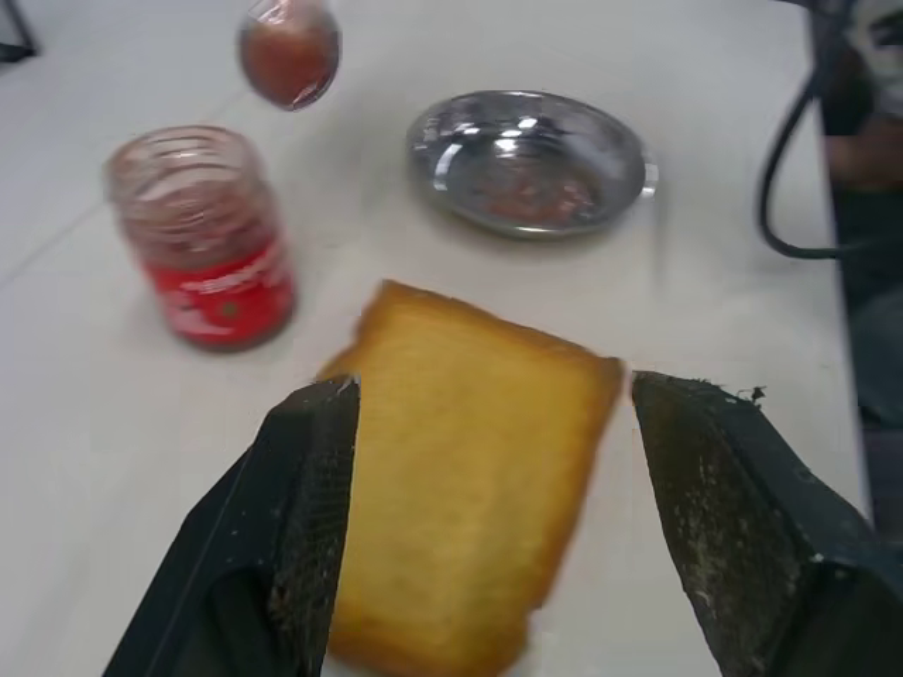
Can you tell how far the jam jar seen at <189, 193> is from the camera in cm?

19.0cm

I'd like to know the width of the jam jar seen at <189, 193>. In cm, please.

5.3cm

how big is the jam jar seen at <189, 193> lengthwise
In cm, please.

8.9cm

